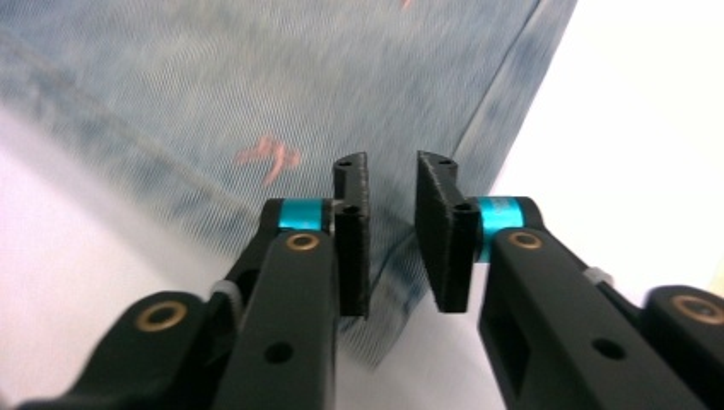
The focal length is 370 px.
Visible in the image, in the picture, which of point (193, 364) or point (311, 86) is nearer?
point (193, 364)

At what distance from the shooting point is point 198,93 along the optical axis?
0.139m

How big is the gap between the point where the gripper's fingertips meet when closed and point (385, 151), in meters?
0.036

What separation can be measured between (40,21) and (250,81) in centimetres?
9.6

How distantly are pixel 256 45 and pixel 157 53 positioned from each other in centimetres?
3.7

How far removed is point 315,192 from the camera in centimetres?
13.4

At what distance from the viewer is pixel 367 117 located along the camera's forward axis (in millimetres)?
141

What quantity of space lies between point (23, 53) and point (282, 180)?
117 millimetres

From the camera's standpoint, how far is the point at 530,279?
63 millimetres

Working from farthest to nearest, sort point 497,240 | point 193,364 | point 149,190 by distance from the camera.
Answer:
1. point 149,190
2. point 497,240
3. point 193,364

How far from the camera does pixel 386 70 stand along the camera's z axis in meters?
0.144

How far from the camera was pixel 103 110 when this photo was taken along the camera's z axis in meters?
0.133

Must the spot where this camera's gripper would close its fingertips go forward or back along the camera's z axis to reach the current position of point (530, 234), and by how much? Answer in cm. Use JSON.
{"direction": "back", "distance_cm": 3.8}

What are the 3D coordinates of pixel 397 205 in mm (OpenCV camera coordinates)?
(13, 0, 131)

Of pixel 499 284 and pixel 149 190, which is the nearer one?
pixel 499 284

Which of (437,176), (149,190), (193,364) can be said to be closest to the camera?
(193,364)

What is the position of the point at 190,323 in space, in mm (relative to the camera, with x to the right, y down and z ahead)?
(-25, 18, 55)

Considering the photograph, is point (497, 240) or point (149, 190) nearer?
point (497, 240)

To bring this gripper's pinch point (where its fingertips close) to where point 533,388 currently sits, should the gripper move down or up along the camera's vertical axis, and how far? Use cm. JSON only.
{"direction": "down", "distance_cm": 2.2}

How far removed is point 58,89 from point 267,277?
12.9 cm

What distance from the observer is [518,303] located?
0.206ft

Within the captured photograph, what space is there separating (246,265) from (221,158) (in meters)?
0.071

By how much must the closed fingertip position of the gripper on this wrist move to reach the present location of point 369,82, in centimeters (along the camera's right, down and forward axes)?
(-0.6, -5.4, 3.1)

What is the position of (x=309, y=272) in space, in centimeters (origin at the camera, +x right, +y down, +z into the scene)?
(-0.9, 1.2, 6.5)

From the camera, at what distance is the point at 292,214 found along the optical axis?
0.089 metres

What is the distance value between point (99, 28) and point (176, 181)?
73 millimetres

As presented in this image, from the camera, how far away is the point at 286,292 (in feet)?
0.198
